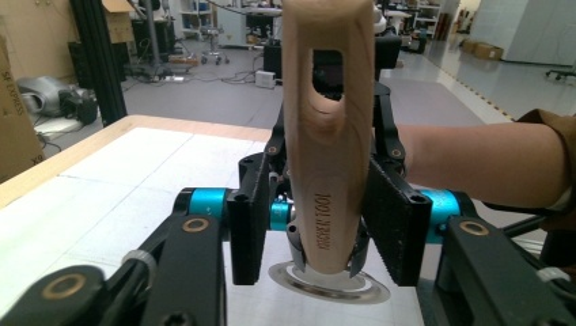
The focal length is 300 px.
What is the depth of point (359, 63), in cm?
7.2
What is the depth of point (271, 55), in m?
3.034
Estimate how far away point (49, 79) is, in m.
2.087
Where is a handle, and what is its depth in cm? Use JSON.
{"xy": [326, 25], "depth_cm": 6.7}
